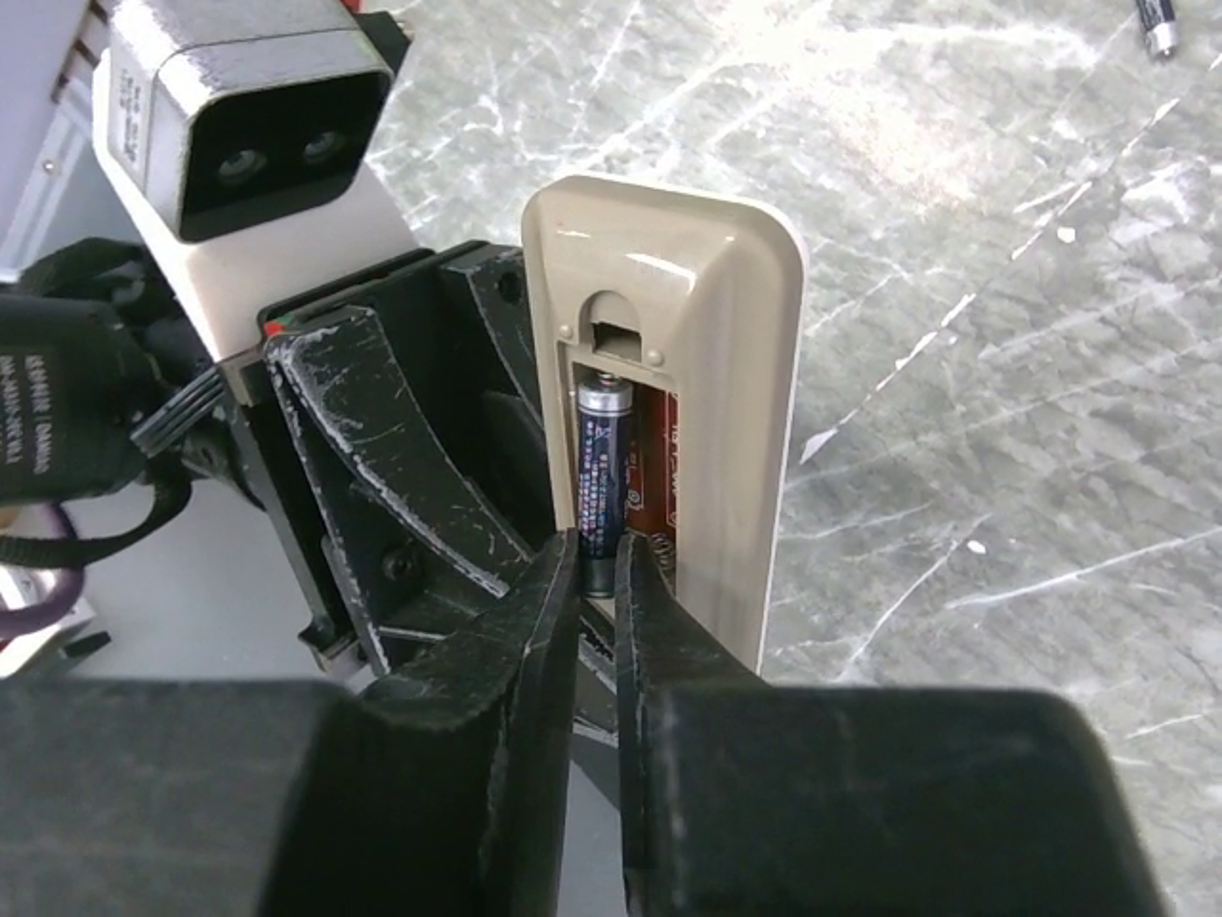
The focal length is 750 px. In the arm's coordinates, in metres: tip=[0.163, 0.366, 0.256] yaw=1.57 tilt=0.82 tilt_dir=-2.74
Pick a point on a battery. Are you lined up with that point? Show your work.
Battery: pixel (604, 396)
Spot straight below the gripper: (598, 547)
Gap right in the image ≈ 0.008 m
Gap up in the image ≈ 0.030 m
Image right, in the arm's axes = (cos(yaw), sin(yaw)) = (cos(1.57), sin(1.57)) = (0.001, 1.000)
Image up, in the arm's axes = (-sin(yaw), cos(yaw)) = (-1.000, 0.001)
Move = gap right × image right + gap up × image up = 0.008 × (0.001, 1.000) + 0.030 × (-1.000, 0.001) = (-0.030, 0.008) m
Goal = tip + move = (0.163, 0.366) + (-0.030, 0.008) = (0.133, 0.374) m
Length of the move = √((-0.030)² + 0.008²) = 0.031 m
Lined up (within 0.02 m)? 0.031 ≥ 0.02, so no
